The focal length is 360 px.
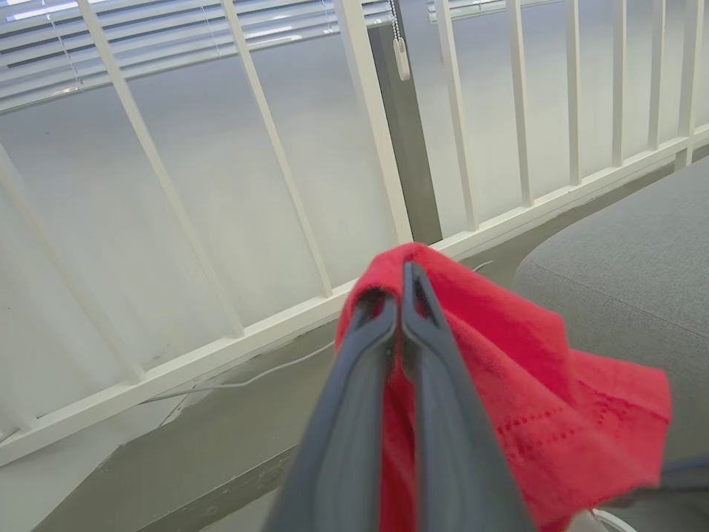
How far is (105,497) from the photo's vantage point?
2.344 feet

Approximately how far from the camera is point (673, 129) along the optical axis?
1.068 metres

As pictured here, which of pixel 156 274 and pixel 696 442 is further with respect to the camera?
pixel 156 274

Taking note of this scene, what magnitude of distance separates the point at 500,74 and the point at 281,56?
2.153 feet

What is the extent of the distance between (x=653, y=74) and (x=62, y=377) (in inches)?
65.61

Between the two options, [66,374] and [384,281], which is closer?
[384,281]

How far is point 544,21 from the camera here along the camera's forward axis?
1.021 m

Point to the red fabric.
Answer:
(541, 384)

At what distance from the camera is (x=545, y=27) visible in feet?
3.375

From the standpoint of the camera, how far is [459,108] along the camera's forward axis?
75.8 cm

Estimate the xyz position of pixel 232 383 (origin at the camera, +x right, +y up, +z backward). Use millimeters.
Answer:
(-305, -293, -931)

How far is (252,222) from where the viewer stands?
0.916m

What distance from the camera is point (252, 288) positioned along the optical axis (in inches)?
38.25

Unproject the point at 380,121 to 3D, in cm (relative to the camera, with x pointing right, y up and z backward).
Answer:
(5.1, 28.6, -69.8)

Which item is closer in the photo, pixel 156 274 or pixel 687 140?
pixel 156 274

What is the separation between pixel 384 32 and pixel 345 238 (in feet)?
1.683

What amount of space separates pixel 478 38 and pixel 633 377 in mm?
1128

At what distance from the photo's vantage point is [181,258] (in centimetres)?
87.9
